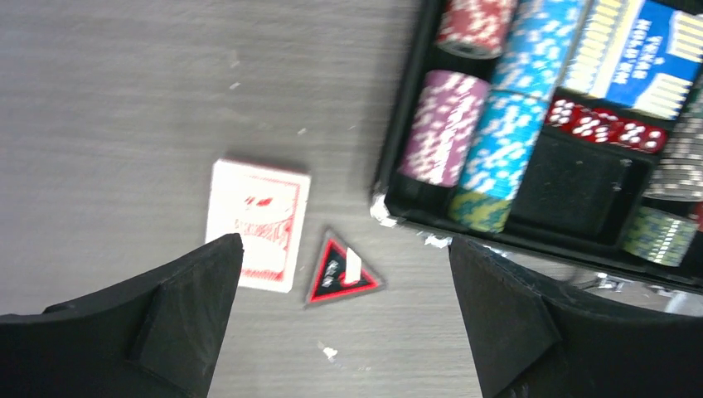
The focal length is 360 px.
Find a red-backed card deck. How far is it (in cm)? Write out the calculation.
Pixel: (257, 192)
Opposite edges: (242, 286), (263, 165)
Size in pixels = sqrt((263 - 242)^2 + (286 - 165)^2) = 123 px
True size: about 9.2 cm
Distance = focal length * true size / size in pixels = 360 * 9.2 / 123 = 26.9 cm
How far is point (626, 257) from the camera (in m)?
0.271
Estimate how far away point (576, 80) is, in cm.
23.9
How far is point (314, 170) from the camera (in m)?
0.269
